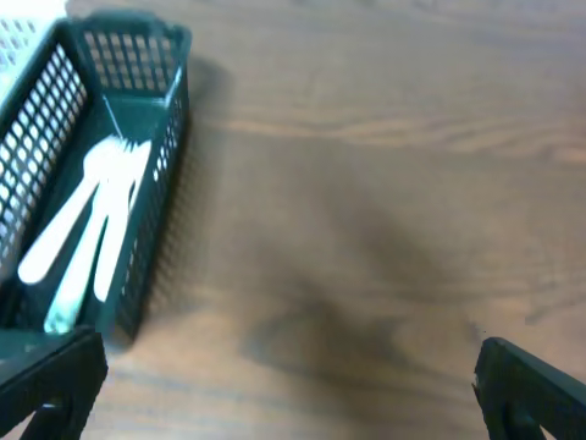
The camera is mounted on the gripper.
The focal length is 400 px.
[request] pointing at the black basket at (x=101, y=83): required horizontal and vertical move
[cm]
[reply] 19.4 cm to the left and 2.9 cm up
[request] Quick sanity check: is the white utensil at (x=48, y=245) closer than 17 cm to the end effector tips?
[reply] No
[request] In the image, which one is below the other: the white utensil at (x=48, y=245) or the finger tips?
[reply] The finger tips
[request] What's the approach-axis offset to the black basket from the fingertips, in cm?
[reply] 35.4 cm
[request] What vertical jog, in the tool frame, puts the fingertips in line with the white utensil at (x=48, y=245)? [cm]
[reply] 8.2 cm down
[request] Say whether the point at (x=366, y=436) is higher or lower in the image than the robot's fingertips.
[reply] Lower
